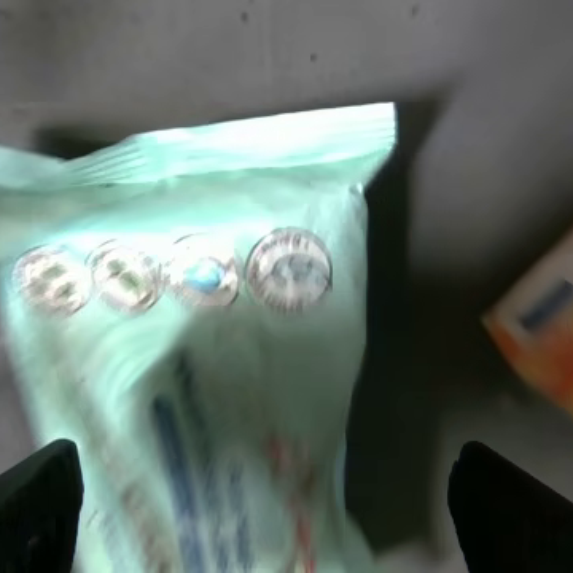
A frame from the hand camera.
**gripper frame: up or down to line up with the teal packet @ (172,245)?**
Up.

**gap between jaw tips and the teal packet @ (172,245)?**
Approximately 45 mm.

